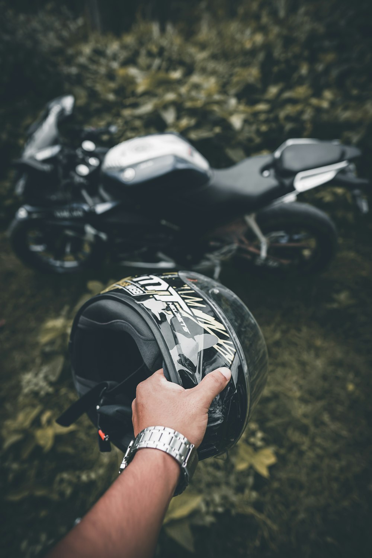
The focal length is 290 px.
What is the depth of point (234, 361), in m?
0.383
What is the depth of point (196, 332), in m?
0.383
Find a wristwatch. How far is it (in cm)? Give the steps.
Position in the image: (169, 447)
Opposite edges: (136, 437), (196, 465)
Span in pixels = sqrt((196 - 136)^2 + (465 - 437)^2) = 66 px
True span: about 6.9 cm
Distance = focal length * true span / span in pixels = 290 * 6.9 / 66 = 30.3 cm
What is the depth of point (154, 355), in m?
0.377
